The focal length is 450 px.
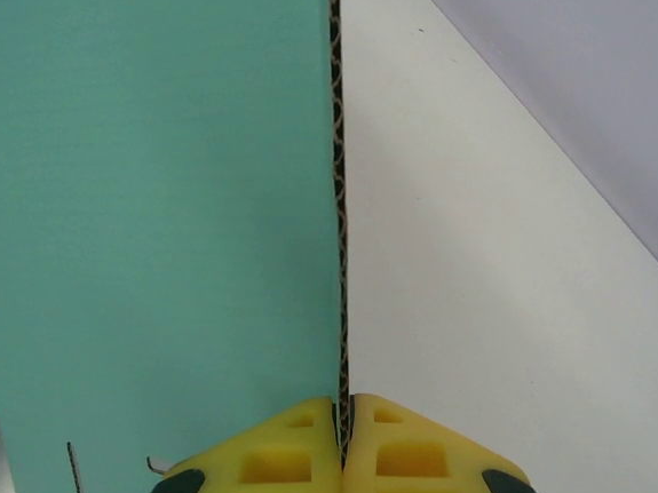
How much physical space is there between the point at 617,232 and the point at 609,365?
0.481 feet

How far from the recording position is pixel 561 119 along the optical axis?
450 millimetres

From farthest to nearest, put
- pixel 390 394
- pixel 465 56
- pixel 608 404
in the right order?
1. pixel 465 56
2. pixel 608 404
3. pixel 390 394

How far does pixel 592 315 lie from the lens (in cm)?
35.7

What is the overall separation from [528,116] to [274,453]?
0.464m

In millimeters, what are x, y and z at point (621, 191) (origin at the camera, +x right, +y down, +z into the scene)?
(292, -55, 436)

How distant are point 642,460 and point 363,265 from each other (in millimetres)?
246

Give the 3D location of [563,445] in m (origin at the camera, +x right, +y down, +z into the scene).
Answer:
(0.156, 0.132, 0.289)

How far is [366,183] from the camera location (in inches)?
12.86

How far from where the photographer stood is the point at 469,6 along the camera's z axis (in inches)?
18.47

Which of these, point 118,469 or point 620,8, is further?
point 620,8

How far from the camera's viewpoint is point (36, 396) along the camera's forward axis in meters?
0.114

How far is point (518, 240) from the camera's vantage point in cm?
36.2

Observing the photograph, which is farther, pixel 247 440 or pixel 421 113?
pixel 421 113

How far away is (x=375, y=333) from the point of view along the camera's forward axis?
0.901 ft

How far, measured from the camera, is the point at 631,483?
0.296 m

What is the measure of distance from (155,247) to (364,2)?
16.16 inches

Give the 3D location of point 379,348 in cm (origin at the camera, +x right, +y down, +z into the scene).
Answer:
(3.1, 6.2, 27.1)

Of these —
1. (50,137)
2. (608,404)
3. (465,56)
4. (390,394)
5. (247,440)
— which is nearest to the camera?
(247,440)

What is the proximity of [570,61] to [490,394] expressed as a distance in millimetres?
332

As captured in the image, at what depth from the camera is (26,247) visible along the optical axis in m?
0.105

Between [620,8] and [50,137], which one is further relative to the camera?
[620,8]

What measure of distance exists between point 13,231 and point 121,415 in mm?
51
